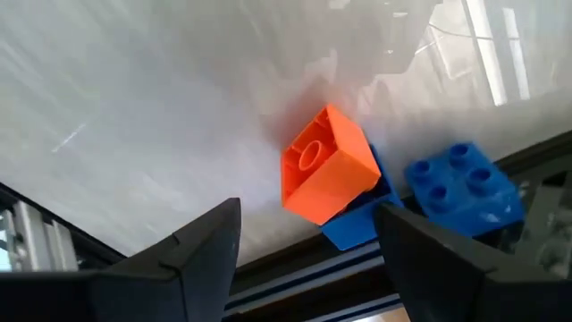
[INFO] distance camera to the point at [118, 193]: 13.3 centimeters.
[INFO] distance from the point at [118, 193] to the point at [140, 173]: 1.8 centimeters.
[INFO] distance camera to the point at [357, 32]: 9.1 centimeters.
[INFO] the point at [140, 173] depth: 12.6 centimeters.
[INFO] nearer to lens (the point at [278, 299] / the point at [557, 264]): The point at [557, 264].
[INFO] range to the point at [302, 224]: 14.8 centimeters.
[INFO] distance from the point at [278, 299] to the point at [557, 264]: 13.4 centimeters.
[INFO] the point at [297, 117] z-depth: 11.0 centimeters.
